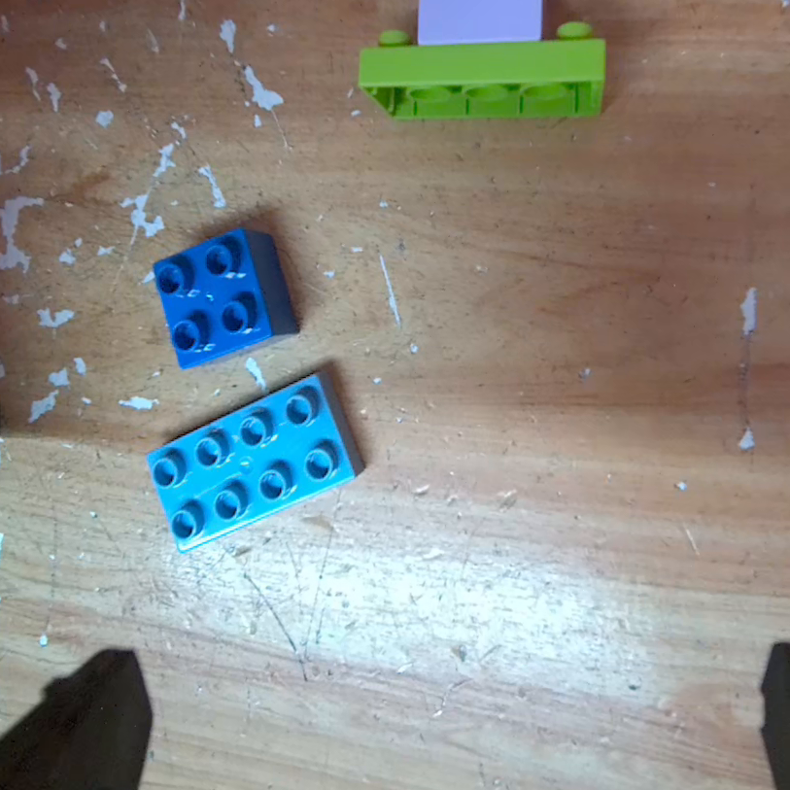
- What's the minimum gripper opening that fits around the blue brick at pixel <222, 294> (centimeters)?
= 3.7
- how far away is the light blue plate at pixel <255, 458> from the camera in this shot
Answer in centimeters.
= 20.2
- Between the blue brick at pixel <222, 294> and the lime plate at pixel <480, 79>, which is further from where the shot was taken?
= blue brick
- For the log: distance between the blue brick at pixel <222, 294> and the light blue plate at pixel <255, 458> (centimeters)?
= 4.8
